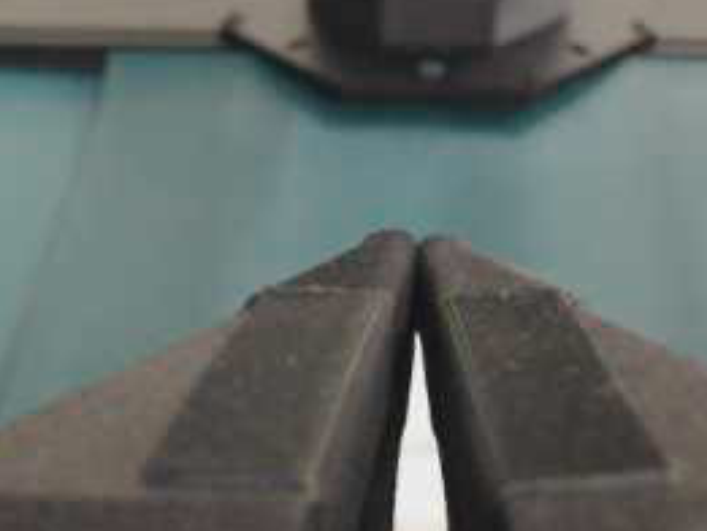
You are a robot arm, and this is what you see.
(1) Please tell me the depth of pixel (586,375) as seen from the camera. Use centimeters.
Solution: 11.6 cm.
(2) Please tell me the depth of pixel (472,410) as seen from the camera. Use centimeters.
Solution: 11.6 cm.
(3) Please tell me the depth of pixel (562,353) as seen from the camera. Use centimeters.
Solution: 12.2 cm.
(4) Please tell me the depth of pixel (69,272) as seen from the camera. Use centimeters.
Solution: 60.4 cm.
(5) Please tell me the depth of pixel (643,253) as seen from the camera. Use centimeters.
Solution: 61.1 cm.
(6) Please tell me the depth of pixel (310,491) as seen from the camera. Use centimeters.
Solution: 9.7 cm.
